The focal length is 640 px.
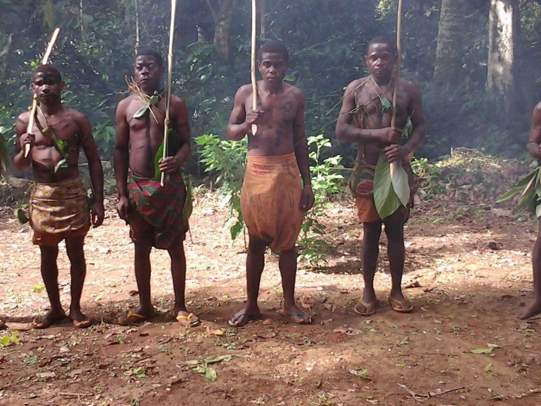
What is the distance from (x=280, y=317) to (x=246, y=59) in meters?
6.28

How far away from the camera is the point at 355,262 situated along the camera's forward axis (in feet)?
18.4

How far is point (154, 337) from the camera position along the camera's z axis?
3.74 m

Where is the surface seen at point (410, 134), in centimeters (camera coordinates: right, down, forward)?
(86, -42, 395)

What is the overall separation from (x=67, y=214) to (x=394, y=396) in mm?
2086

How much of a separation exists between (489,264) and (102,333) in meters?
3.28

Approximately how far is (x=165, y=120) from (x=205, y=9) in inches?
328

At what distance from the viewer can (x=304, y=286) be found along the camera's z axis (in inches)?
190

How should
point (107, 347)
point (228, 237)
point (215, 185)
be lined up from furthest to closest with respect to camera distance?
point (215, 185) > point (228, 237) > point (107, 347)

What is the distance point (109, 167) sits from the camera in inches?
324

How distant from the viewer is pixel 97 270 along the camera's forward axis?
18.0ft

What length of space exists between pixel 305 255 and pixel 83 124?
2292 mm

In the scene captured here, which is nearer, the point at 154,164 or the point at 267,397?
the point at 267,397

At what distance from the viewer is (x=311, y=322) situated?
396 centimetres

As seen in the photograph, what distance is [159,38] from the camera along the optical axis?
1153 centimetres

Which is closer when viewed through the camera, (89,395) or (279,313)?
(89,395)

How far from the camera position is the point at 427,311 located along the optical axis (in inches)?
163

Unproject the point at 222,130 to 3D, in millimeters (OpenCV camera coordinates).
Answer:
(-609, -913, 8025)

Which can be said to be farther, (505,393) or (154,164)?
(154,164)

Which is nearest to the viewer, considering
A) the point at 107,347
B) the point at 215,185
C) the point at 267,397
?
the point at 267,397

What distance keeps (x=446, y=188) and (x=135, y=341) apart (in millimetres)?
5199

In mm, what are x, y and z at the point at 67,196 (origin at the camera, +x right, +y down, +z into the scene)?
(-1204, -41, 3738)

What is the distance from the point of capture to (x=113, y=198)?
782 cm
